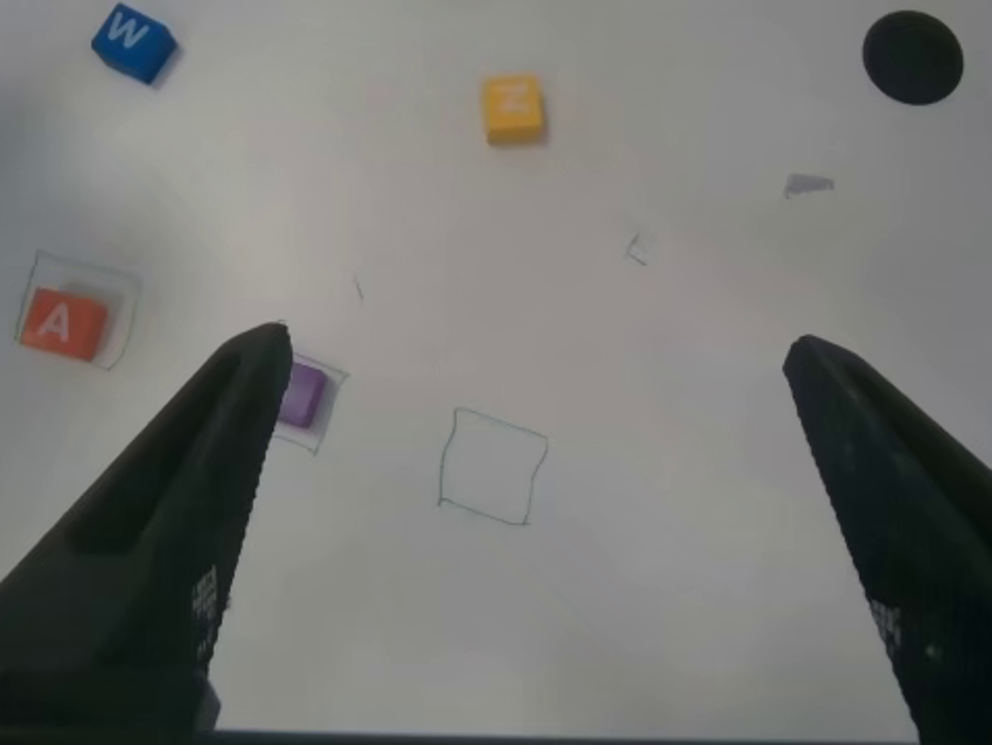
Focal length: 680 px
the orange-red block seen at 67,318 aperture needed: 1.4 inches.
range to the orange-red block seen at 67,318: 12.9 inches.
